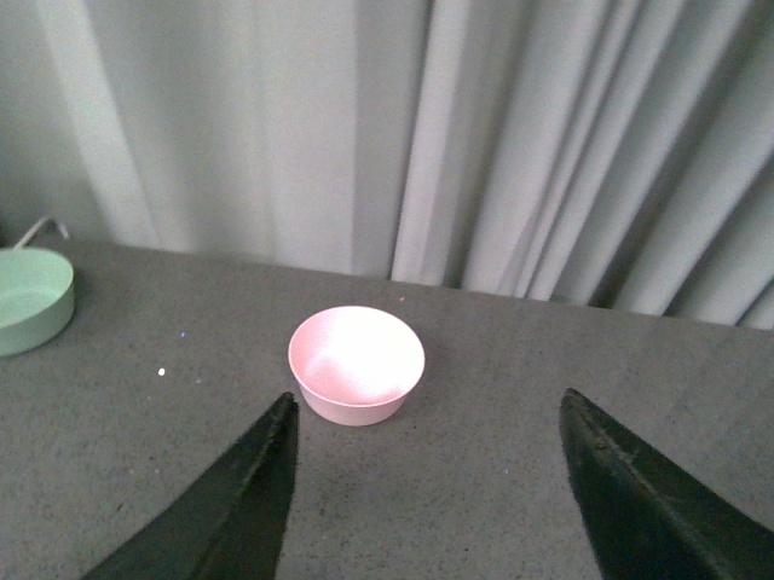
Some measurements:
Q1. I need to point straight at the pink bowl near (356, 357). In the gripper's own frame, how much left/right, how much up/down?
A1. Go 40 mm to the left and 226 mm down.

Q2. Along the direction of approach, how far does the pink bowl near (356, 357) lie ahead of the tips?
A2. 312 mm in the pointing direction.

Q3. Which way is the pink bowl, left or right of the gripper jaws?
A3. That's left.

